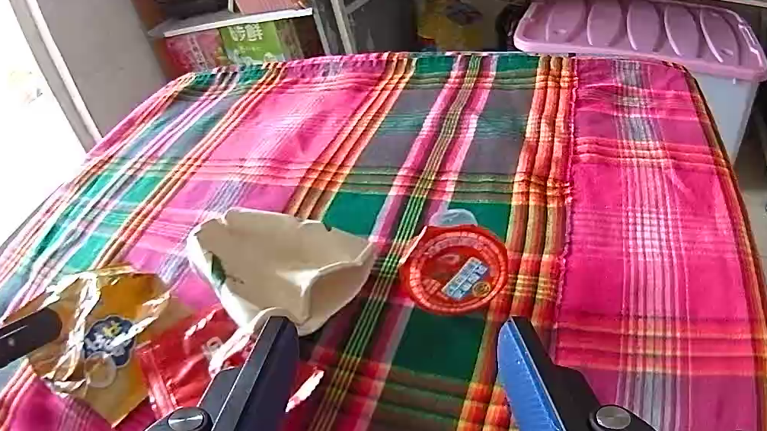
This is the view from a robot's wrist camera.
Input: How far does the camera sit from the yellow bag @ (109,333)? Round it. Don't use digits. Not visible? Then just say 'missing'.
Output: twenty-two centimetres
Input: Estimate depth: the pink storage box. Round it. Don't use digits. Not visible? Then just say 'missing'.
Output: eighty-one centimetres
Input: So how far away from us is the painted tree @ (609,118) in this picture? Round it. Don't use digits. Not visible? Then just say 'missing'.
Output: missing
